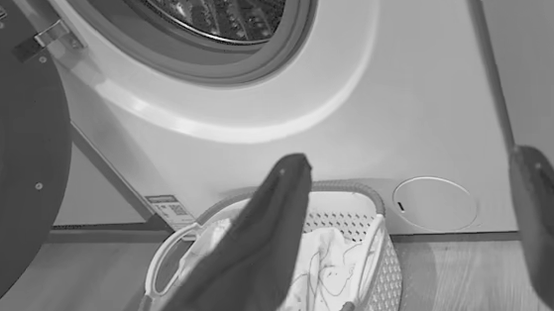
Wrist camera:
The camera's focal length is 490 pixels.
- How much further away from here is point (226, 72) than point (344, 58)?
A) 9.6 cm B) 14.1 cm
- A
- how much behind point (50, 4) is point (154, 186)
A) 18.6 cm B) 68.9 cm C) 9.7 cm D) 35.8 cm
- A
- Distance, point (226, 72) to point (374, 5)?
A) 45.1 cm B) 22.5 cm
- B
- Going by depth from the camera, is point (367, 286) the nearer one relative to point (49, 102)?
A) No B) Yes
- B
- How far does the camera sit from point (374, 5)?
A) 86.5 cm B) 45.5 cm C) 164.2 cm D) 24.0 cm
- B
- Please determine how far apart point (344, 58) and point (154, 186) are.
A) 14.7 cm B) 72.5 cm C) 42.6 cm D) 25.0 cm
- C
